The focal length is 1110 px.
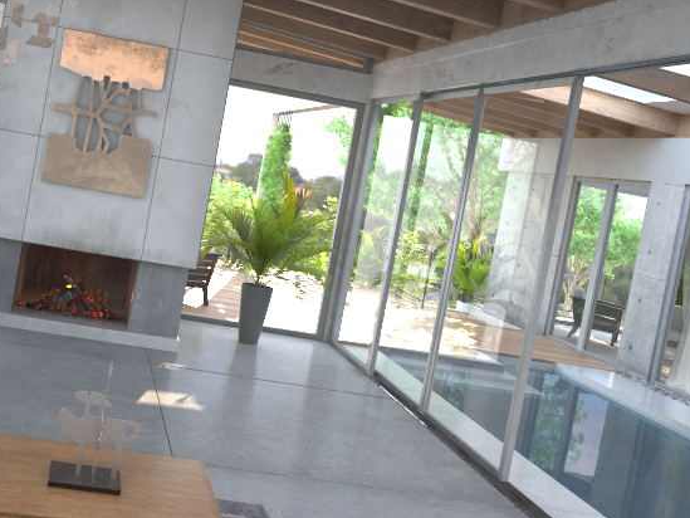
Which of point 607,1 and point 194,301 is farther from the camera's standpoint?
point 194,301

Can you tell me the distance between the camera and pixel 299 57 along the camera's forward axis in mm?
12111

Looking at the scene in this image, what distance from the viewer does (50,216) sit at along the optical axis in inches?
381

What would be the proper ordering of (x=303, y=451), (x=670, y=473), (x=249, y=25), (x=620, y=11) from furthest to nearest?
(x=249, y=25) → (x=670, y=473) → (x=303, y=451) → (x=620, y=11)

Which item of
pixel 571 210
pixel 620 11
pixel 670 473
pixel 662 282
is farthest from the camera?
pixel 571 210

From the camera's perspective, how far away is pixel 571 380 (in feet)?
44.7

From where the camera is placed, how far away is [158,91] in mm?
9758

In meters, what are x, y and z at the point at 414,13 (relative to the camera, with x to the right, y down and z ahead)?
(0.59, -2.11, 9.57)

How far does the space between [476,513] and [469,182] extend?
3.23 metres

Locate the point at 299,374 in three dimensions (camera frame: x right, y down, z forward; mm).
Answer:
(-415, 1041, 10157)

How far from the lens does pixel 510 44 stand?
27.2ft

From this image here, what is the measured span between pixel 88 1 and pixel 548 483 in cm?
551

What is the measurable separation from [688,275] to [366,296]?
462 centimetres

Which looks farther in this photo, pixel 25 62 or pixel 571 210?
pixel 571 210

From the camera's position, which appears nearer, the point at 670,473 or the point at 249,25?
the point at 670,473

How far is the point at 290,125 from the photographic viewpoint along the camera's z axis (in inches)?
481

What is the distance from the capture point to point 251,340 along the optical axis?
11283 mm

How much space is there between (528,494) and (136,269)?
4552 millimetres

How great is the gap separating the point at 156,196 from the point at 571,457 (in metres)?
4.14

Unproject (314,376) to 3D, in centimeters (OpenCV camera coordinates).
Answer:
(-28, 106, 1017)

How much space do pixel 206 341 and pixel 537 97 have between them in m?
4.46

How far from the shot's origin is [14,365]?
26.9ft

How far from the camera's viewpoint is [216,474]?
21.0 feet
